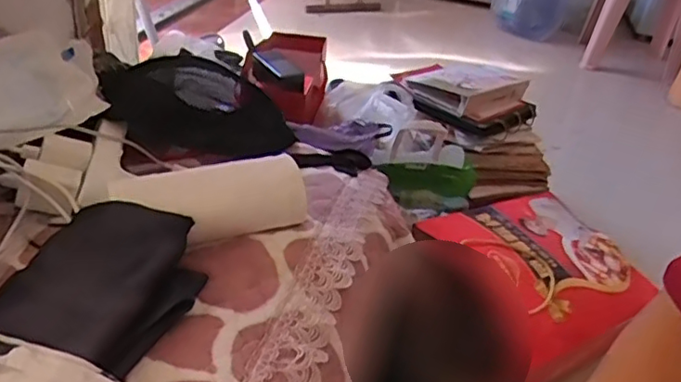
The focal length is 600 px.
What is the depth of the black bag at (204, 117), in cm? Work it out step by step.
Endpoints: (106, 116), (285, 120)
Physical size ≈ 23.9 cm
Apparent size = sqrt((285 - 106)^2 + (120 - 116)^2) = 179 px
Distance = focal length * physical size / apparent size = 600 * 23.9 / 179 = 80.1 cm
